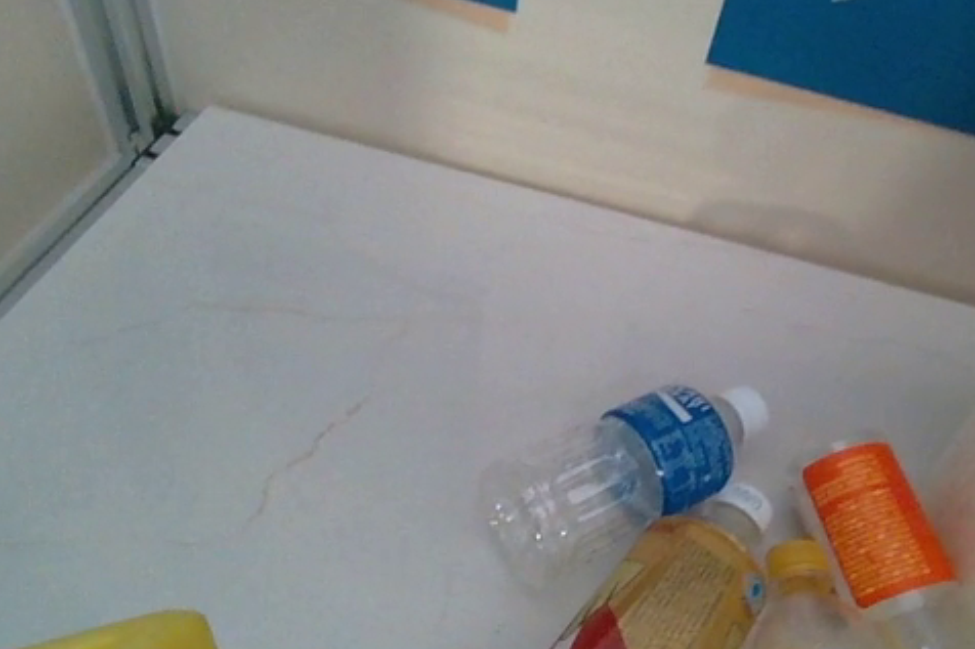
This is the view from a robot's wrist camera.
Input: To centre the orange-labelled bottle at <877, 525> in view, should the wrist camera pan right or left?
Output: Right
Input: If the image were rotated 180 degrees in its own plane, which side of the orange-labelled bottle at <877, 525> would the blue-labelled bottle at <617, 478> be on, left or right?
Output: Right
